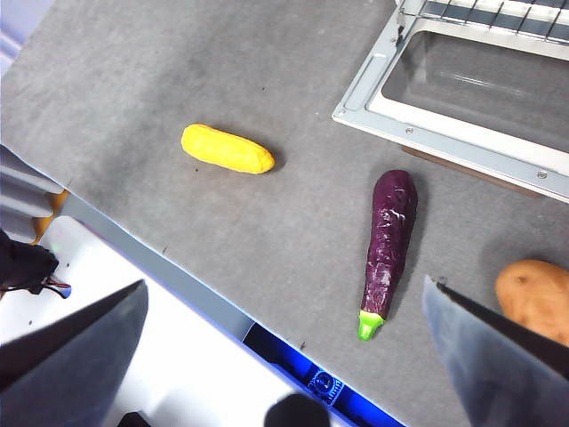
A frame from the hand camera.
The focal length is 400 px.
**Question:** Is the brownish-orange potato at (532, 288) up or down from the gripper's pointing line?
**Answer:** down

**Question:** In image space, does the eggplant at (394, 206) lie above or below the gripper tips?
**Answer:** above

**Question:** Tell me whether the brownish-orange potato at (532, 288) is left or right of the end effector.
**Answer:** right

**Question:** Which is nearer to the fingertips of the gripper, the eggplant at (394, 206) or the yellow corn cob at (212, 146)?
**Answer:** the eggplant

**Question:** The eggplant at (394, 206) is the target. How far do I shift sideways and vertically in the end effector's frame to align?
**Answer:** right 0.099m, down 0.061m

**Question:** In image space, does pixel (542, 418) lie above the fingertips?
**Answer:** no

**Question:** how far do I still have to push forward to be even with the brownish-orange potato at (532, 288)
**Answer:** 0.152m

